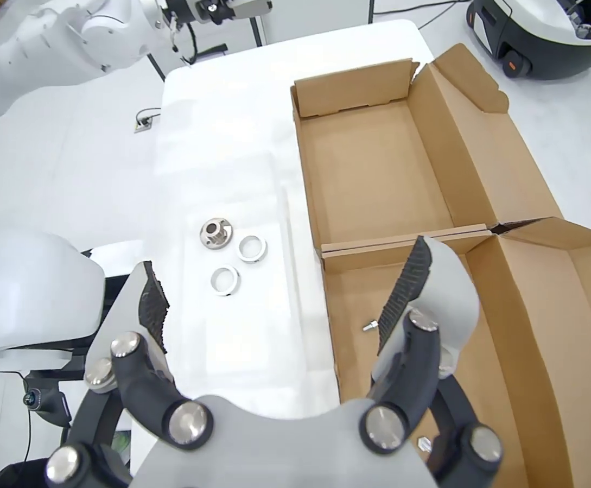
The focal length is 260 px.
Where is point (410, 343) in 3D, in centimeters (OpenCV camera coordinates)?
(3.3, 2.9, 7.5)

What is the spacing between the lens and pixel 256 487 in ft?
0.16

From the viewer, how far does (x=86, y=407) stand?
0.227 feet

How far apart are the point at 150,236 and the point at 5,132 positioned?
261.5 cm

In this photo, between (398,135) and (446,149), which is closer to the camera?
(446,149)

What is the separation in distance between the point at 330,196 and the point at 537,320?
1.018ft

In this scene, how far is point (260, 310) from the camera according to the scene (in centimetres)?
38.2

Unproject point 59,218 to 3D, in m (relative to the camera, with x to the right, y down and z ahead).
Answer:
(-1.339, -0.145, 1.418)

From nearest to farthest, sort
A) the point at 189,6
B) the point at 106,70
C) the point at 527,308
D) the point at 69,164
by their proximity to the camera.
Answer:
1. the point at 527,308
2. the point at 189,6
3. the point at 106,70
4. the point at 69,164

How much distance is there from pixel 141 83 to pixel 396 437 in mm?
2288

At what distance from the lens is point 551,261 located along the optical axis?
0.33 meters

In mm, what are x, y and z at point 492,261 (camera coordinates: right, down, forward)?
(245, 22, 320)

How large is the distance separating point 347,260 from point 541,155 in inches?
55.96

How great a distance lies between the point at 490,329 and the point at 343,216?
25.2cm

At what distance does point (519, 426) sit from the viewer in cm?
28.2

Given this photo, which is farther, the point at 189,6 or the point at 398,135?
the point at 398,135

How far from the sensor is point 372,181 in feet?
1.42

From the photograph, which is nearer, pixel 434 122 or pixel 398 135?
pixel 434 122

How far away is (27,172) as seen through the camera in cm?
162.4

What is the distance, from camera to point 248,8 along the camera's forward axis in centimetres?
31.8

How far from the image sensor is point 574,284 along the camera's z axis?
1.143 ft

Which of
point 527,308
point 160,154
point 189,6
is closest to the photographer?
point 527,308

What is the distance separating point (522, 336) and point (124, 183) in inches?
67.75
